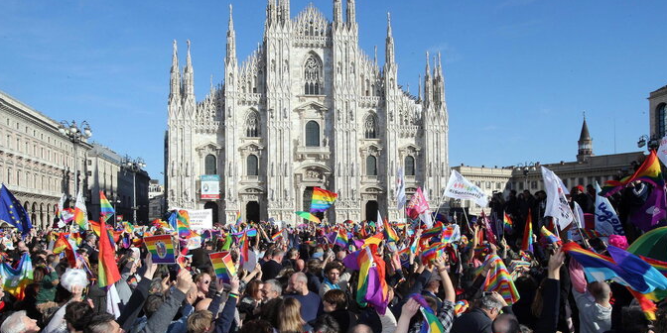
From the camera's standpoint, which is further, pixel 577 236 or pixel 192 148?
pixel 192 148

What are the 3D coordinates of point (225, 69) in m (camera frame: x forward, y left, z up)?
(48.73, 8.26, 7.42)

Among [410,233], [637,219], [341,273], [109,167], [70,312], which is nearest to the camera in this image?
[70,312]

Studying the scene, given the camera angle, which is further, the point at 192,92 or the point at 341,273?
the point at 192,92

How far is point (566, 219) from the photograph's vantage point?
1037 cm

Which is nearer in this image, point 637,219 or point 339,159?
point 637,219

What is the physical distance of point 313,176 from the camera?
50.0 m

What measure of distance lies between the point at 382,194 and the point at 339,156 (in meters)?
4.69

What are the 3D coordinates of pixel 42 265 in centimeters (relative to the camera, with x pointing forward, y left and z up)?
(920, 425, -144)

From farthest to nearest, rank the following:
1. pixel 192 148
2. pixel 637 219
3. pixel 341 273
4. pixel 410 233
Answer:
1. pixel 192 148
2. pixel 410 233
3. pixel 637 219
4. pixel 341 273

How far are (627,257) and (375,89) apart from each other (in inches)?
1816

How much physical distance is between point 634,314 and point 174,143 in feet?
149

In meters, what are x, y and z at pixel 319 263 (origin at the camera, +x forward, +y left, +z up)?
(8.97, 0.20, -1.37)

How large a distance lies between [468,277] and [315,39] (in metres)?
43.6

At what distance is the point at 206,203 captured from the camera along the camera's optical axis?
50.0 m

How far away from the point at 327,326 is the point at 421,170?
153 feet

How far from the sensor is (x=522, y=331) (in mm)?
5165

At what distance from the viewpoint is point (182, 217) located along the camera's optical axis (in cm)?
1633

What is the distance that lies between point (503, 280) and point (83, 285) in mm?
4563

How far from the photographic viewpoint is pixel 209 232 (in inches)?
846

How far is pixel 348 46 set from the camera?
50.5 m

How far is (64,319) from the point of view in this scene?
573cm

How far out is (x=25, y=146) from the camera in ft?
156
